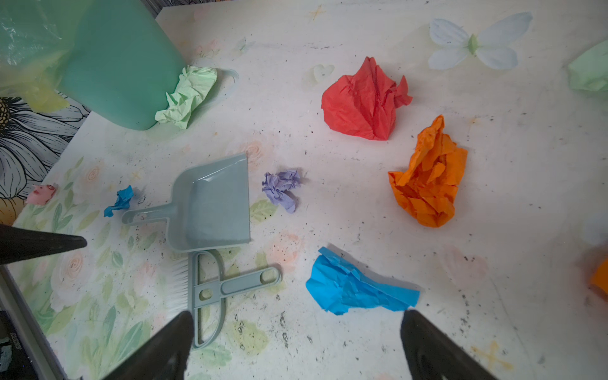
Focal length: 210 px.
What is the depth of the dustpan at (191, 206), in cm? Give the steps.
Real size: about 18.7 cm
Edge pixels: (122, 217), (248, 198)
Size in the image = sqrt((248 - 122)^2 + (217 - 198)^2) = 127 px
Depth = focal length * real size / size in the image = 210 * 18.7 / 127 = 30.9 cm
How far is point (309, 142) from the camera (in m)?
0.29
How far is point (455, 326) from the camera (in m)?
0.18
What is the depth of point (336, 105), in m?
0.25
